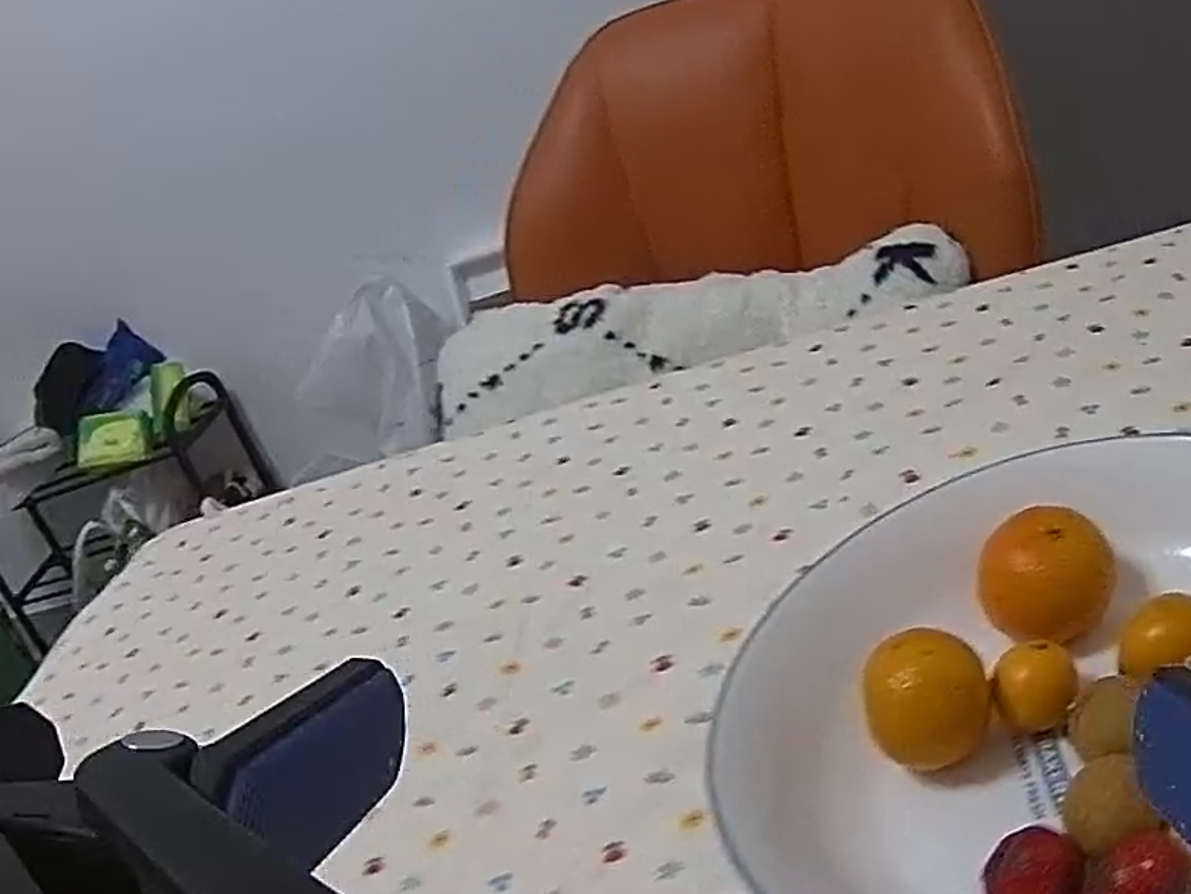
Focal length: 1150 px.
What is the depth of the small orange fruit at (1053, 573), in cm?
33.8
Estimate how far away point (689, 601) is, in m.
0.42
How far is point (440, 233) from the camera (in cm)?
182.1
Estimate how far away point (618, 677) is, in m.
0.39
